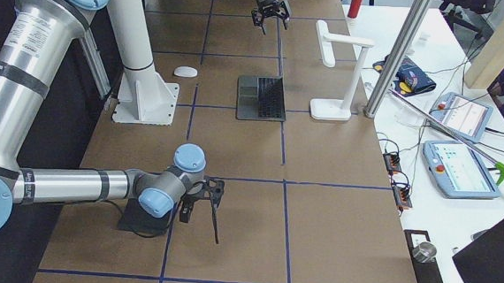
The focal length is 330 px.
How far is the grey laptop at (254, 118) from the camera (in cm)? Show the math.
Endpoints: (237, 118), (270, 119)
True span ≈ 14.4 cm
Span in pixels = √((270 - 237)² + (119 - 118)²) = 33 px
Depth = focal length × true span / span in pixels = 330 × 14.4 / 33 = 144.0 cm
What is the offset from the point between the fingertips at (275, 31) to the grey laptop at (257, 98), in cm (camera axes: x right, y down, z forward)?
-5.1, 21.7, 18.9
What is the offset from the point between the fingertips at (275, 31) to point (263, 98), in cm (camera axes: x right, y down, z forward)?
-2.2, 21.7, 19.1
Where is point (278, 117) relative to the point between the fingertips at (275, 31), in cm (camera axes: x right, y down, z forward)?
3.7, 31.4, 13.4
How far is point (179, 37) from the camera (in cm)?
179.6
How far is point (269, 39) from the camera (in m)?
1.791
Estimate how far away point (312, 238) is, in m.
1.105
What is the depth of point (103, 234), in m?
1.115
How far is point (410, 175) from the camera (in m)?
1.366
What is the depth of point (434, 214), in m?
1.275
